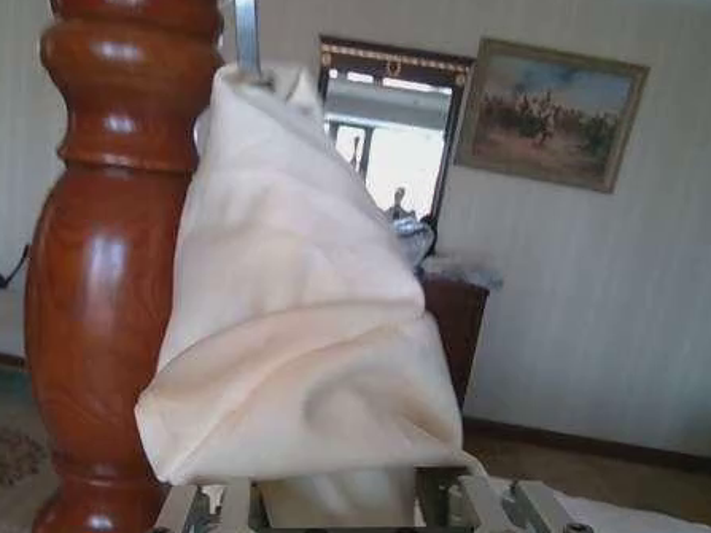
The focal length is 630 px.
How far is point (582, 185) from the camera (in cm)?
315.5
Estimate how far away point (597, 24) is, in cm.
298.8
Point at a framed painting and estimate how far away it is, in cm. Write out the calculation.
Pixel: (551, 113)
Edges: (470, 99), (629, 130)
Span in pixels = √((629 - 470)² + (130 - 99)²) = 162 px
Actual span ≈ 80.1 cm
Distance from the camera = focal length × actual span / span in pixels = 630 × 80.1 / 162 = 311.5 cm
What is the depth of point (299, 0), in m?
3.06
